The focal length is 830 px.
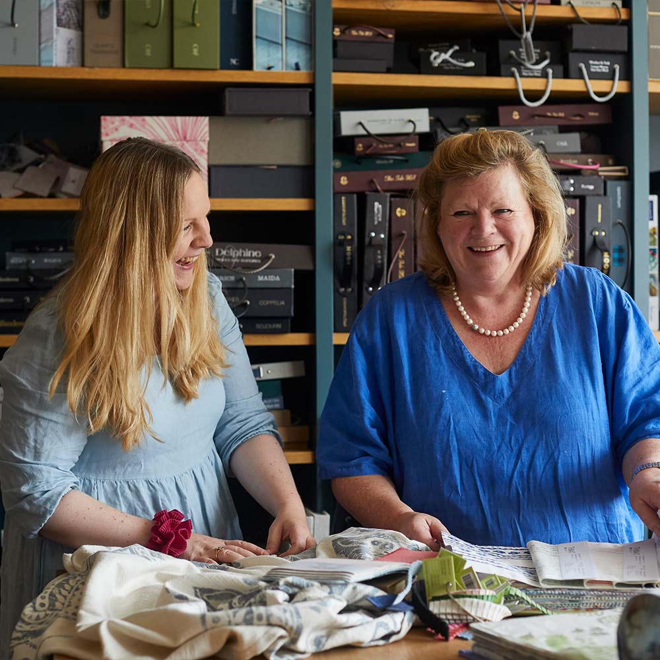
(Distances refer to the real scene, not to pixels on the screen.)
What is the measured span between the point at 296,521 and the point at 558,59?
1693 millimetres

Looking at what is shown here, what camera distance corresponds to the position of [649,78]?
2.48 metres

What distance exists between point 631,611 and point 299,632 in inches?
12.6

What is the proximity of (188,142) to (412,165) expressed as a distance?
2.14ft

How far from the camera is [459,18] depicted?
95.7 inches

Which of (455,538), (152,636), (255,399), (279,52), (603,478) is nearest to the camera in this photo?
(152,636)

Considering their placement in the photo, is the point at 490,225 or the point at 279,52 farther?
the point at 279,52

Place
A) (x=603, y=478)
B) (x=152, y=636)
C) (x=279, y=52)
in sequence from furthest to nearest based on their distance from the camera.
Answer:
(x=279, y=52) > (x=603, y=478) > (x=152, y=636)

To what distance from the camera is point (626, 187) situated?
8.04 feet

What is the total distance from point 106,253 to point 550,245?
83 centimetres

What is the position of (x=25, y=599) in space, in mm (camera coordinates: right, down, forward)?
(-563, 498, 1525)

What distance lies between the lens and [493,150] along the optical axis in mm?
1543

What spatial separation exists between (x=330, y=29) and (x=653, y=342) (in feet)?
4.37

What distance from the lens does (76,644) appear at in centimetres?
86

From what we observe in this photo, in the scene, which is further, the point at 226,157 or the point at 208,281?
the point at 226,157

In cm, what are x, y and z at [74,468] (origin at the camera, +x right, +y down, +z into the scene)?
(-46, 25, 149)

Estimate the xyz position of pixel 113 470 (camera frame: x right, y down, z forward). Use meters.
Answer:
(-0.39, 0.25, 1.49)

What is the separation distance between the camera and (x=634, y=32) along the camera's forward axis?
8.00ft

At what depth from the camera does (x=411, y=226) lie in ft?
7.89

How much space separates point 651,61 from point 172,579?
7.17ft

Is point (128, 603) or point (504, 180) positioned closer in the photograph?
point (128, 603)

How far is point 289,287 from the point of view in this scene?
236 cm

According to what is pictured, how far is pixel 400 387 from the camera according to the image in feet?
4.99
